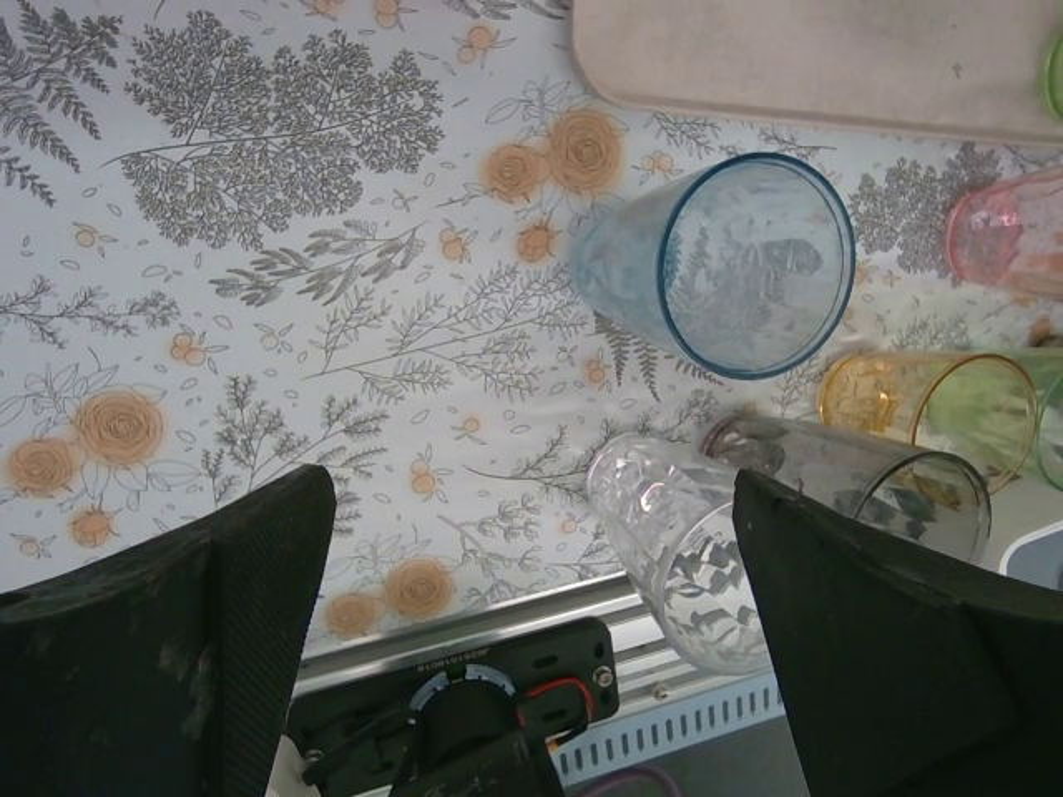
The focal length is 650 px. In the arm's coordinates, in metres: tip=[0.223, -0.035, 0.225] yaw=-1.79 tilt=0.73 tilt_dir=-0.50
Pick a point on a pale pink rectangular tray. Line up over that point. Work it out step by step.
Pale pink rectangular tray: pixel (917, 67)
Going straight down, the gripper lands at: (439, 365)
Error right in the picture ≈ 0.291 m
Error up in the picture ≈ 0.173 m
Picture right, in the arm's axes = (cos(yaw), sin(yaw)) = (cos(-1.79), sin(-1.79)) = (-0.217, -0.976)
Picture up, in the arm's axes = (-sin(yaw), cos(yaw)) = (0.976, -0.217)
Move = error right × picture right + error up × picture up = 0.291 × (-0.217, -0.976) + 0.173 × (0.976, -0.217) = (0.106, -0.322) m
Target = tip + move = (0.223, -0.035) + (0.106, -0.322) = (0.329, -0.357) m
Distance to move = √(0.106² + (-0.322)²) = 0.339 m
Lined up before moving (within 0.02 m)? 0.339 ≥ 0.02, so no
